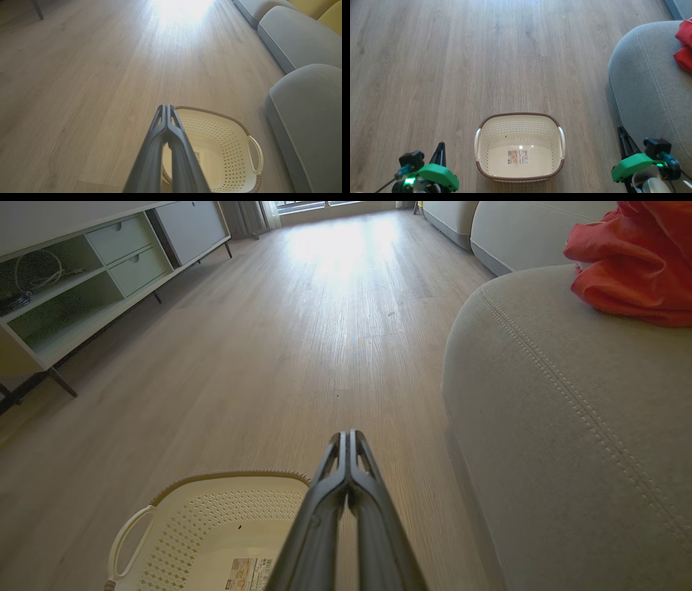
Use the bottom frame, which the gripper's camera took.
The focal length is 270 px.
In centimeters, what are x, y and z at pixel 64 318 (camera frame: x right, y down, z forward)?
(-134.4, -36.9, 122.6)

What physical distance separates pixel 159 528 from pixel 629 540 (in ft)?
1.874

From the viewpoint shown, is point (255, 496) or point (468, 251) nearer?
point (255, 496)

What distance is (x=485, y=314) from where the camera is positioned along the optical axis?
378 mm

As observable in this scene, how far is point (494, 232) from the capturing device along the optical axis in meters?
1.118

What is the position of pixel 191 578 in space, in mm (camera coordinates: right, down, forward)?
(-273, 327, 466)

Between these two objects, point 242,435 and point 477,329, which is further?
point 242,435

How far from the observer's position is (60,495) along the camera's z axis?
2.238 ft

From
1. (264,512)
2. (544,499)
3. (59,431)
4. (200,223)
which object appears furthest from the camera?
(200,223)

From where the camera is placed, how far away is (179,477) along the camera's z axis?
2.167ft

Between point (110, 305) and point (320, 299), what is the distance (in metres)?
1.012

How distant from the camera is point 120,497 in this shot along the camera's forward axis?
650 millimetres

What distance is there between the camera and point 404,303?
119.6cm

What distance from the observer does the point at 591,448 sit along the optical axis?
204mm

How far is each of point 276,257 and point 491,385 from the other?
2.261 meters

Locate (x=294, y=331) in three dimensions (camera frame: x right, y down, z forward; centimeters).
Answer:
(-21.8, -27.2, 115.0)

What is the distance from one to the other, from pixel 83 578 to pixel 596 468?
843mm

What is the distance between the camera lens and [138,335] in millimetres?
1407

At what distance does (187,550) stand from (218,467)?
215 millimetres

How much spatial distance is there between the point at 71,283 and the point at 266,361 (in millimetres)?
893

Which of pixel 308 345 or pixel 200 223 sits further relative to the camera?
pixel 200 223

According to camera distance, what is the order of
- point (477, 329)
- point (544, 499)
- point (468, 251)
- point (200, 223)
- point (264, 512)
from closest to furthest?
point (544, 499)
point (477, 329)
point (264, 512)
point (468, 251)
point (200, 223)

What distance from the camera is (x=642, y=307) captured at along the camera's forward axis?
22.1 cm
